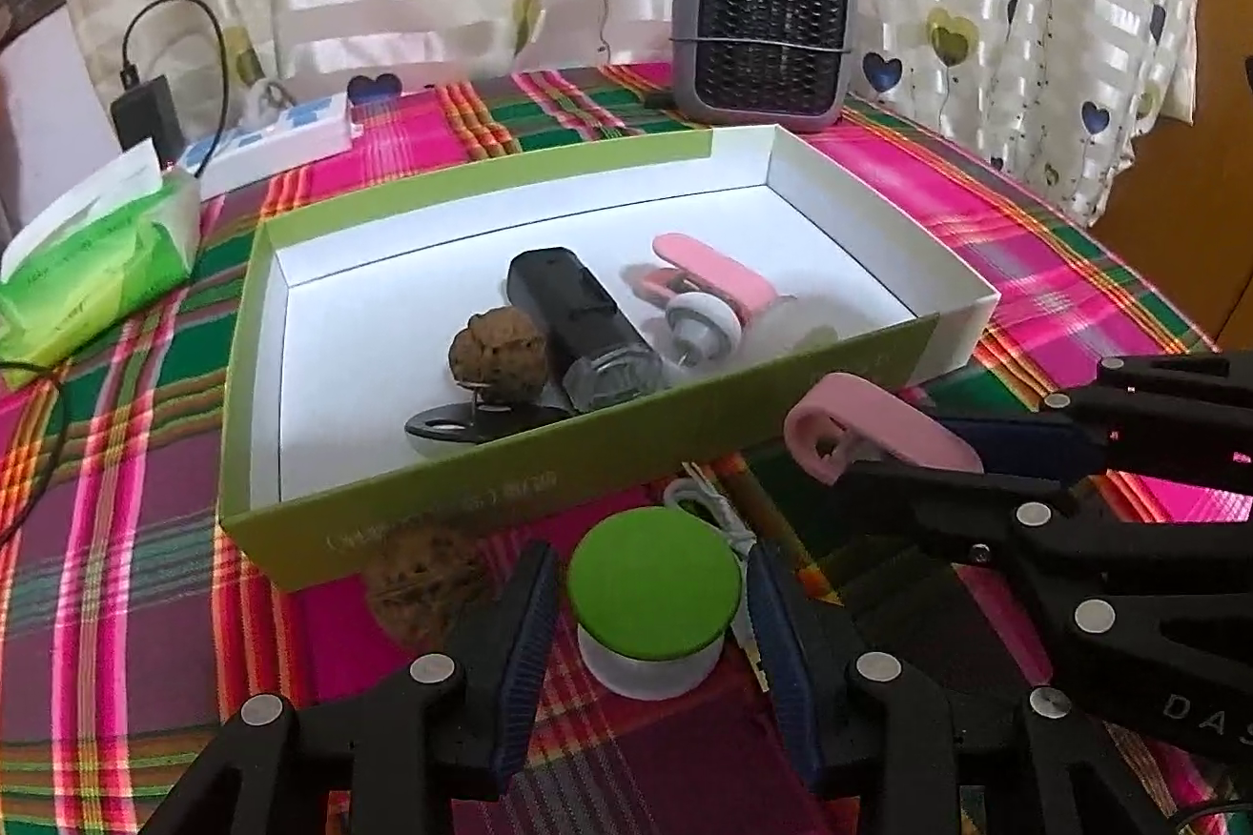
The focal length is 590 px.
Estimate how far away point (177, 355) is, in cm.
18.7
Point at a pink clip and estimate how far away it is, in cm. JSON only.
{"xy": [845, 409], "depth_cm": 13.1}
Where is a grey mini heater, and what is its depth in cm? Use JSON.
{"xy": [766, 10], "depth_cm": 29.8}
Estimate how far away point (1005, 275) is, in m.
0.254
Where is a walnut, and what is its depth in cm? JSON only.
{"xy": [496, 357], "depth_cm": 15.3}
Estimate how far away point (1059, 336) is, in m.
0.223
